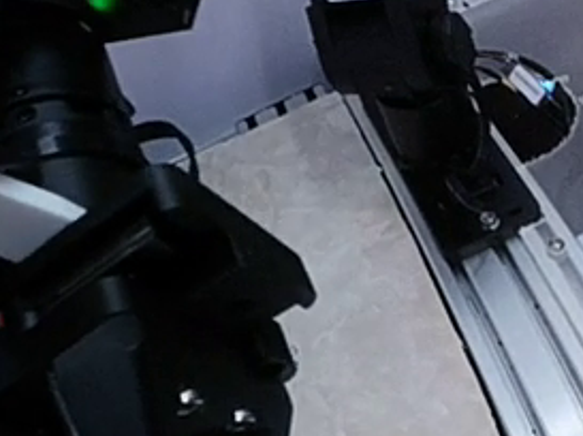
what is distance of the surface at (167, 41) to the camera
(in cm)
66.2cm
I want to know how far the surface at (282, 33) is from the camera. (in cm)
68.3cm
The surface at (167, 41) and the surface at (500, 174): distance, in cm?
32.8cm
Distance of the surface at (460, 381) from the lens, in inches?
16.1in
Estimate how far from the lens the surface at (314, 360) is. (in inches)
18.0in
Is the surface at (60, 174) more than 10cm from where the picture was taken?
yes
